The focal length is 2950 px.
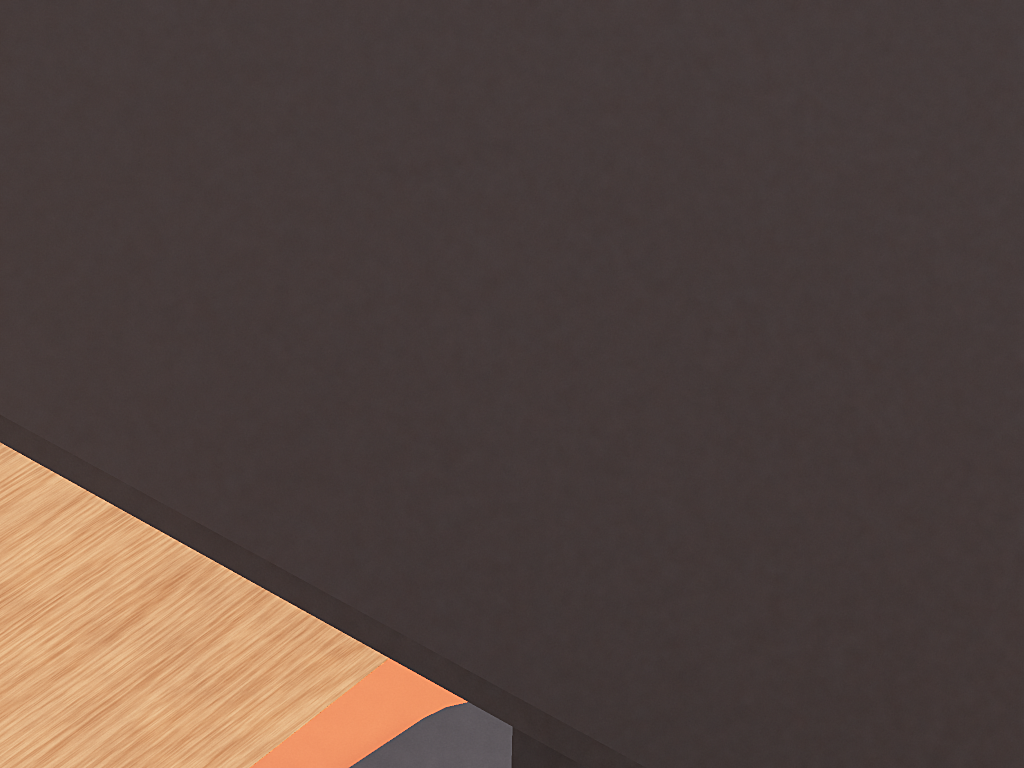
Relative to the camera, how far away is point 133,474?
86.0 cm

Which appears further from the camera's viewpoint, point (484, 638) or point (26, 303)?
point (26, 303)

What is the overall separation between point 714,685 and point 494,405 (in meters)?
0.09

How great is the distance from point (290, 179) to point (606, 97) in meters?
0.12

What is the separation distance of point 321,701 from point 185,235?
1.27m

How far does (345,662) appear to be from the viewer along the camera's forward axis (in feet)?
6.83

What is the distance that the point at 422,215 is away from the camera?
2.398 feet

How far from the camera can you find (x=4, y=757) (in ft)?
6.50

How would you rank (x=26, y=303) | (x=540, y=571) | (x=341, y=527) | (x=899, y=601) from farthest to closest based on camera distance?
(x=26, y=303) → (x=341, y=527) → (x=540, y=571) → (x=899, y=601)

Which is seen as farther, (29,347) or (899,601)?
(29,347)

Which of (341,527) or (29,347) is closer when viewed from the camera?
(341,527)

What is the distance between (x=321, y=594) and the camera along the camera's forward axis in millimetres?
821

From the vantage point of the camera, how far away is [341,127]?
0.74 metres

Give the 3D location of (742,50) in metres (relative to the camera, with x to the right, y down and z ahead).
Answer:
(0.050, -0.072, 0.640)

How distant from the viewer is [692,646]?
0.72 meters

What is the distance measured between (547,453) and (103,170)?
16.3 cm

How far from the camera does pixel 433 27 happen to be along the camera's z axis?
0.70 meters

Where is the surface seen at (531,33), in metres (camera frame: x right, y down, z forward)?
(0.004, -0.081, 0.681)

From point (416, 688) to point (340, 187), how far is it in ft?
0.81

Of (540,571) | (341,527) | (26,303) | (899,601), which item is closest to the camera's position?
(899,601)

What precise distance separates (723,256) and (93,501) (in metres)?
1.63

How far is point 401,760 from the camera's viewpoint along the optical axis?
898mm

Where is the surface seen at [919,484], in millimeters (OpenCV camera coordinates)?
(90, 22, 654)
